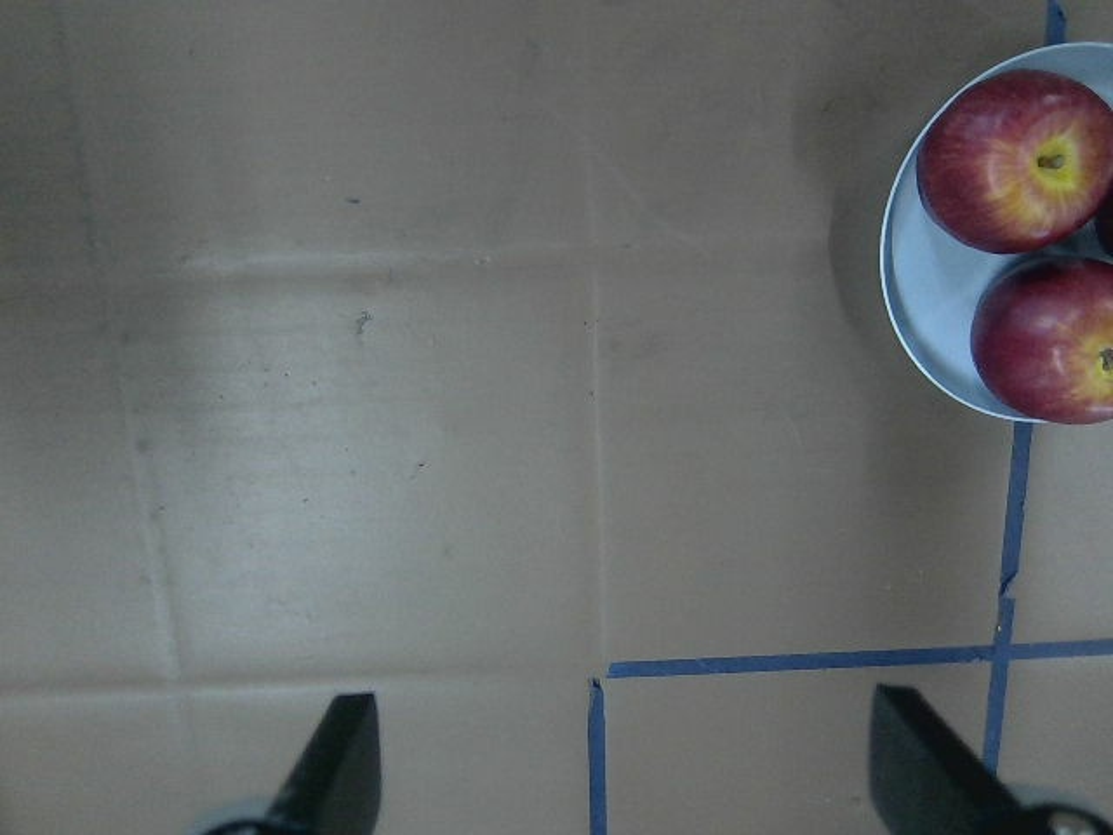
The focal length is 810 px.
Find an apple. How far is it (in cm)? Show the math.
Pixel: (1014, 164)
Edges: (1014, 70), (1014, 253)
Apparent span = 253 - 70 = 183 px
Physical span ≈ 7.7 cm
Depth = focal length · physical span / apparent span = 810 · 7.7 / 183 = 34.1 cm
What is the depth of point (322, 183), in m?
0.399
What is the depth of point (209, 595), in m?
0.447
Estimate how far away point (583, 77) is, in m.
0.389
